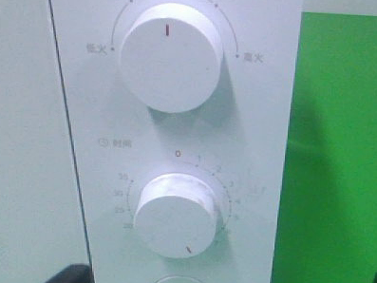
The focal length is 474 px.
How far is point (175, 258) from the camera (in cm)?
23.8
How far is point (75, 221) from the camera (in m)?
0.228
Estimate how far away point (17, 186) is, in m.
0.219
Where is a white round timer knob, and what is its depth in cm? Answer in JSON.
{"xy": [178, 214], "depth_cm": 20.4}
